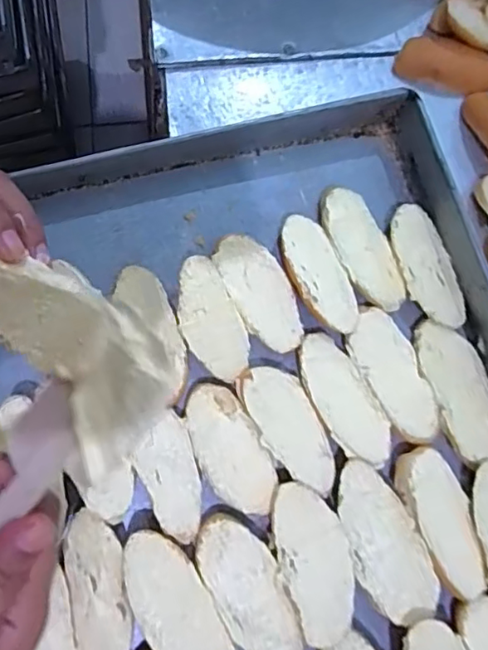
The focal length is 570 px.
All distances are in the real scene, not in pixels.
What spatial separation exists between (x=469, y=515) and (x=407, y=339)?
113 millimetres

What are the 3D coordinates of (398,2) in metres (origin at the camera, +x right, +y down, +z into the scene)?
(0.140, -0.289, 0.480)

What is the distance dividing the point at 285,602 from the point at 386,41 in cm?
42.2

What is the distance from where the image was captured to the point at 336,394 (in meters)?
0.43

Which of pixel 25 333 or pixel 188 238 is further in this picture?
pixel 188 238

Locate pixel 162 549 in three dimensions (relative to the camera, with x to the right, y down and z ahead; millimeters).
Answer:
(-56, 131, 401)

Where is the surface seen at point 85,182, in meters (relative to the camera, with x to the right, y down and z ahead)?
(-0.124, -0.112, 0.422)

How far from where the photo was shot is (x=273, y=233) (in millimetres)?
449

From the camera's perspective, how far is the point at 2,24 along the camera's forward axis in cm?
42.4

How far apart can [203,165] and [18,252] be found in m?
0.26

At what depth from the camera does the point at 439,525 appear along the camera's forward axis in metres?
0.43

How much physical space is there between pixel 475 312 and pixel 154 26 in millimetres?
334

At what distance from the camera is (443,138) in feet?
1.60

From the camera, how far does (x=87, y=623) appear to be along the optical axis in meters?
0.40

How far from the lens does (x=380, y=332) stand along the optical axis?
0.44m

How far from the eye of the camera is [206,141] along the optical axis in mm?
404

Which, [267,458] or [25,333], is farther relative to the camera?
[267,458]

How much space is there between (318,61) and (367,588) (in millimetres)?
382

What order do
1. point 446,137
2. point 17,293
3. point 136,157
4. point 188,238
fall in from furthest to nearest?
point 446,137 → point 188,238 → point 136,157 → point 17,293

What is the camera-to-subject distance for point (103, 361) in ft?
0.79

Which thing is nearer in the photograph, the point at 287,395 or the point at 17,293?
the point at 17,293

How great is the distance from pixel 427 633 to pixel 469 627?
0.04 meters

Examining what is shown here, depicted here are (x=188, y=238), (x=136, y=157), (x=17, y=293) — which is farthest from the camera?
(x=188, y=238)
